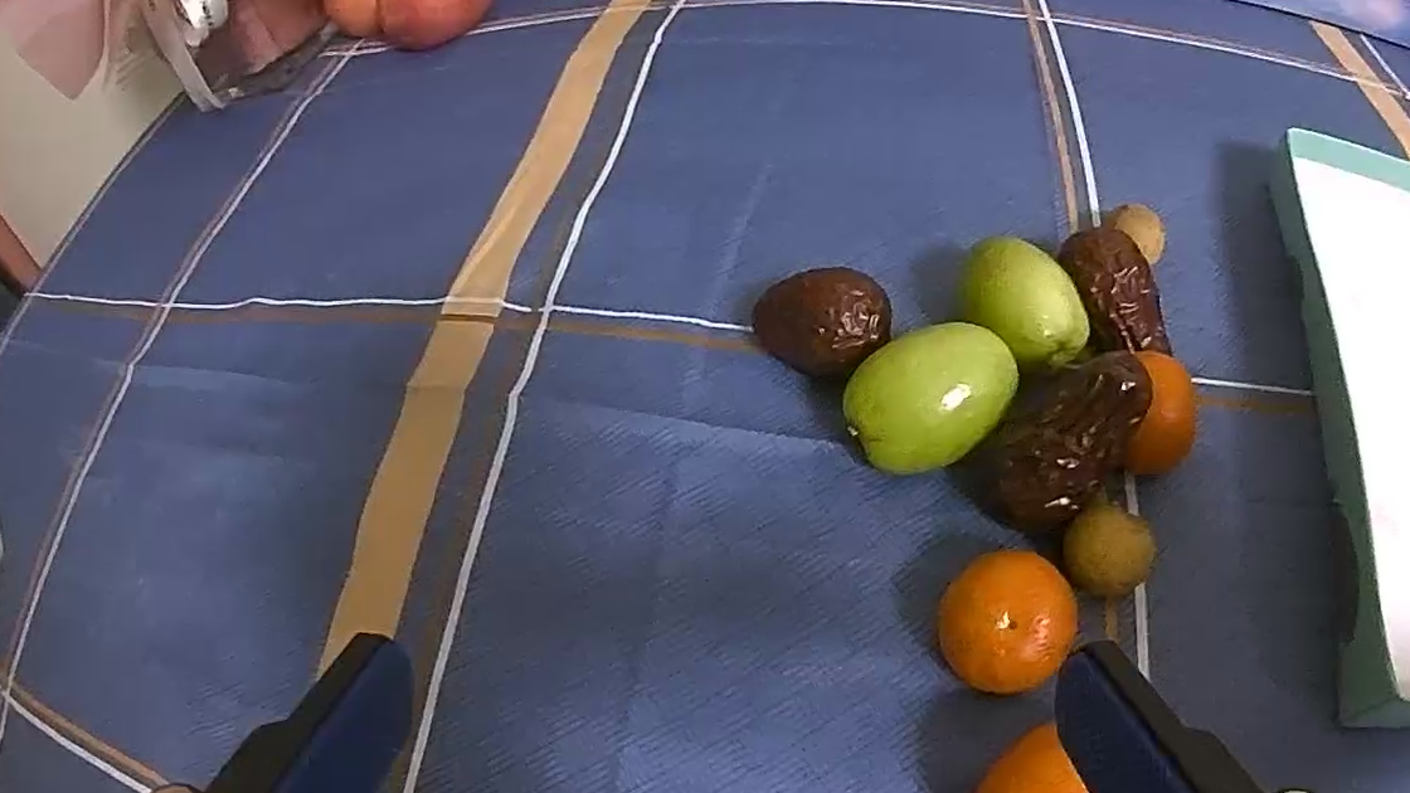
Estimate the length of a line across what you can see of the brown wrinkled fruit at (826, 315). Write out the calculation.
Physical size ≈ 3.8 cm
Edges: (776, 357), (871, 278)
Apparent size = √((871 - 776)² + (357 - 278)²) = 124 px
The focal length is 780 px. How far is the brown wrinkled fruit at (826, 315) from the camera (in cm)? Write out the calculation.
Distance from the camera = focal length × physical size / apparent size = 780 × 3.8 / 124 = 23.9 cm
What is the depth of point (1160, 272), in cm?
24.7
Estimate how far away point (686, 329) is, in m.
0.261
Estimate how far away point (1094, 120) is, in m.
0.292
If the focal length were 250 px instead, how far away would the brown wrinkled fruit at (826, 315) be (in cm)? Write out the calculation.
Distance from the camera = focal length × physical size / apparent size = 250 × 3.8 / 124 = 7.7 cm
